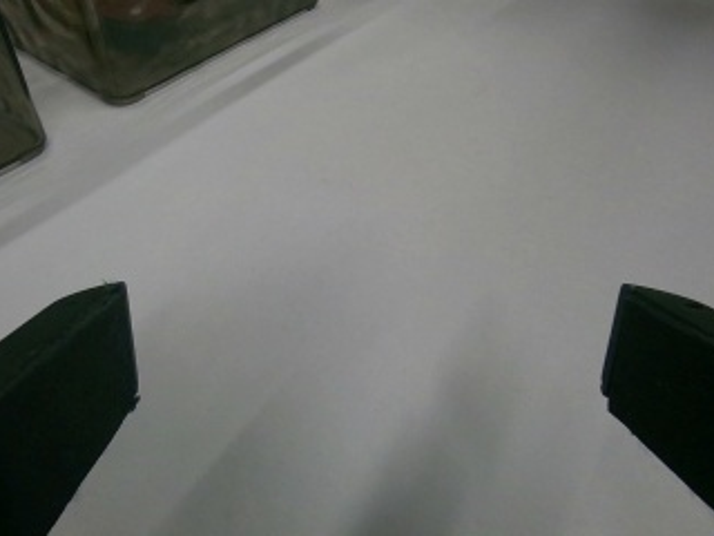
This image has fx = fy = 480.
What depth would a depth sensor at the camera report for the surface at (518, 300)?
=> I'd say 17.0 cm.
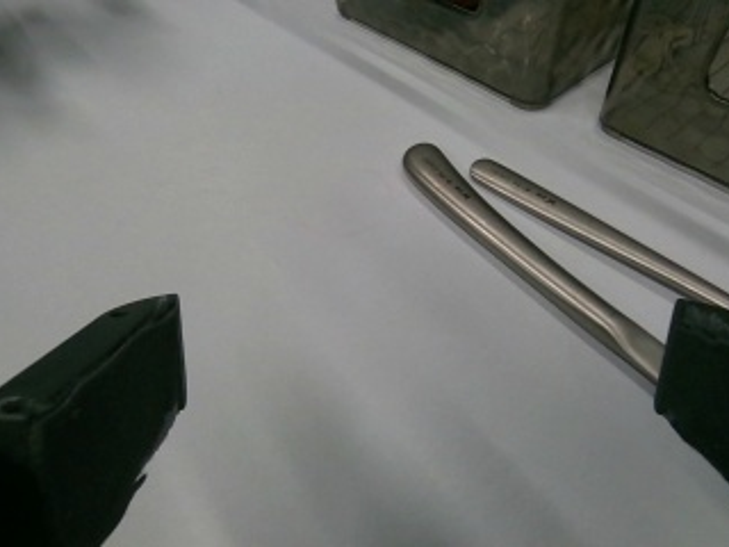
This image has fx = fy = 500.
What depth would a depth sensor at the camera report for the surface at (677, 199)?
=> I'd say 17.9 cm.
